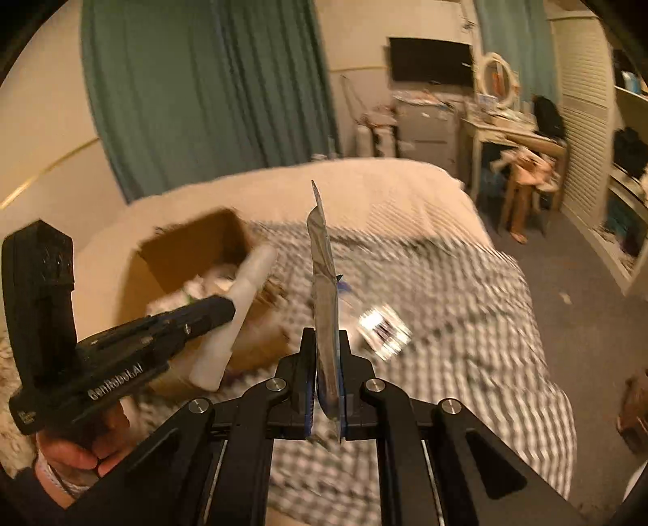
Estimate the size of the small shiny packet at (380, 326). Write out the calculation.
True size ~ 7.9 cm
Opposite edges: (367, 310), (400, 352)
Apparent size = sqrt((400 - 367)**2 + (352 - 310)**2) = 53 px
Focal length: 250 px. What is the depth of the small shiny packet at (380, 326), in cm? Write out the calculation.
Distance = focal length * true size / apparent size = 250 * 7.9 / 53 = 37.3 cm
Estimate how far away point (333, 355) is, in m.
0.079
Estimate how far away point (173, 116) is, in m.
1.232
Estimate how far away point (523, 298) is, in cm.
34.6
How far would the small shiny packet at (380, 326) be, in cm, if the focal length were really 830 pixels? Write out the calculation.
Distance = focal length * true size / apparent size = 830 * 7.9 / 53 = 123.7 cm
